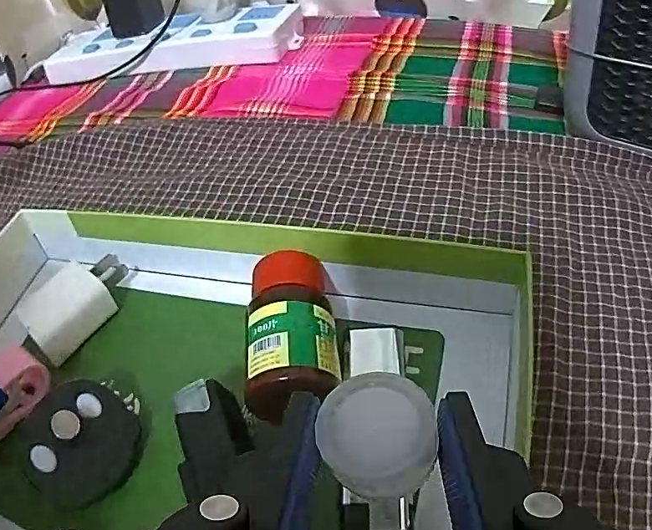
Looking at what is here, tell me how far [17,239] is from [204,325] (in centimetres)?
11.8

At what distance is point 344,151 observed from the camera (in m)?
0.28

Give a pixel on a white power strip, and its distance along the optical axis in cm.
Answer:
[177,48], 39.1 cm

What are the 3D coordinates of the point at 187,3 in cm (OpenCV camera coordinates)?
(-14.9, -27.1, 47.4)

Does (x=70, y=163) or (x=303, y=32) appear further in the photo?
(x=303, y=32)

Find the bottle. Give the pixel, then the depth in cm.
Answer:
[290, 336], 15.8 cm

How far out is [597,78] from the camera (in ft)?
0.74

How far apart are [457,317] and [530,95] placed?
200 millimetres

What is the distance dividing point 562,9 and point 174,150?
0.33 metres

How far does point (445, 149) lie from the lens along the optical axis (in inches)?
10.60

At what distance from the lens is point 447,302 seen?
0.627ft

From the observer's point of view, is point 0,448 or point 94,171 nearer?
point 0,448

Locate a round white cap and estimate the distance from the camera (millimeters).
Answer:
(375, 438), 107 millimeters

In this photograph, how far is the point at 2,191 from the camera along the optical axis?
0.30 metres

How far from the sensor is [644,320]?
179 mm

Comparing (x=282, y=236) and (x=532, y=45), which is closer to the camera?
(x=282, y=236)

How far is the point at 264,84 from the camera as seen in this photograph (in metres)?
0.35

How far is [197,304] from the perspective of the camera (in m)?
0.21

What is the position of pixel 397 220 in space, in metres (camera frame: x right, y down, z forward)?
(0.033, -0.021, 0.237)

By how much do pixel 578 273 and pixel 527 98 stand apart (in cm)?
16.0
